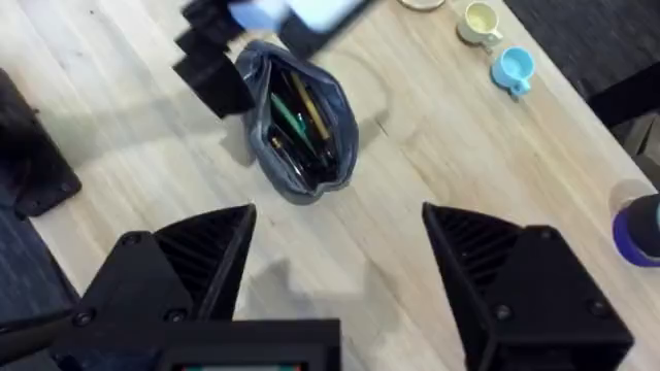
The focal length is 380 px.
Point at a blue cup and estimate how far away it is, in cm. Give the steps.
Location: (513, 68)
Endpoints: (501, 88), (527, 51)
Size in pixels = √((527 − 501)² + (88 − 51)²) = 45 px
Physical size ≈ 6.6 cm
Distance from the camera = focal length × physical size ÷ size in pixels = 380 × 6.6 ÷ 45 = 55.7 cm
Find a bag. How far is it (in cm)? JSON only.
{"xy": [300, 124], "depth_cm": 50.3}
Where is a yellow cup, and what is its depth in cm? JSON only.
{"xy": [480, 22], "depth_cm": 59.6}
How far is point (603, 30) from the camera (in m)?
1.78
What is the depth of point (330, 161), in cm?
50.3
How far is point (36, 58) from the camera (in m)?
0.51
